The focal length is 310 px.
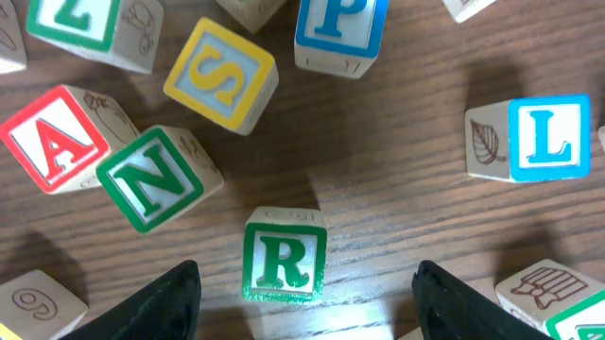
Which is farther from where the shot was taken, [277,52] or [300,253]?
[277,52]

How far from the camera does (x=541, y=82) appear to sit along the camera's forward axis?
5.45 inches

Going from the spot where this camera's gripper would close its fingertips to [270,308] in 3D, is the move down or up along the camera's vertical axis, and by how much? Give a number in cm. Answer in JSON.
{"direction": "down", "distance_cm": 3.1}

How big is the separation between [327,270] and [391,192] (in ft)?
0.154

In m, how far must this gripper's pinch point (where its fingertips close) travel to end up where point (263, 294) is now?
0.025

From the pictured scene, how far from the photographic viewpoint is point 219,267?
0.141 m

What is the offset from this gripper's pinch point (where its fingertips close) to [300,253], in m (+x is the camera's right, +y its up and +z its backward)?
(-0.001, 0.004, -0.015)

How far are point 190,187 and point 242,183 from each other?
0.108ft

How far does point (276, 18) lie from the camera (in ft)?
0.440

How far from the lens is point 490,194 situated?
141mm

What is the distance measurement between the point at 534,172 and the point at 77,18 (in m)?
0.170

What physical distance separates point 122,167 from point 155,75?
0.050 m

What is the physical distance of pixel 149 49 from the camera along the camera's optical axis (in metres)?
0.128

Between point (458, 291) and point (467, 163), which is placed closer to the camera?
point (458, 291)

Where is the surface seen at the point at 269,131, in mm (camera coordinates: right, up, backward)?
(-16, 17, -137)

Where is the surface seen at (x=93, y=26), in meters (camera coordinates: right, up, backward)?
(-0.073, 0.049, -0.104)

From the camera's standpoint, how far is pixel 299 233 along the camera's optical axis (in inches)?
4.33

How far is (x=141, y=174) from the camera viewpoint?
107mm

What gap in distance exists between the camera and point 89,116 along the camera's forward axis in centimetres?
10.6

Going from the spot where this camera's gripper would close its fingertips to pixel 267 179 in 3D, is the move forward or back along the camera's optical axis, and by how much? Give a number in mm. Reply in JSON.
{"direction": "forward", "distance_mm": 44}

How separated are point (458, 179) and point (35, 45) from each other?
0.647ft

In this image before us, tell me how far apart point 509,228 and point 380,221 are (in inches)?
2.41

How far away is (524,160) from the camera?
110 millimetres

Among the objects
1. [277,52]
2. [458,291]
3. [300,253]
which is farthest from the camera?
[277,52]

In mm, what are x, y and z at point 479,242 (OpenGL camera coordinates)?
(82, -34, -143)

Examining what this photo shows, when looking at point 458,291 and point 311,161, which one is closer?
point 458,291

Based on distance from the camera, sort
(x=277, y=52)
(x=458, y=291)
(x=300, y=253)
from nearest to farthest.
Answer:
(x=458, y=291), (x=300, y=253), (x=277, y=52)
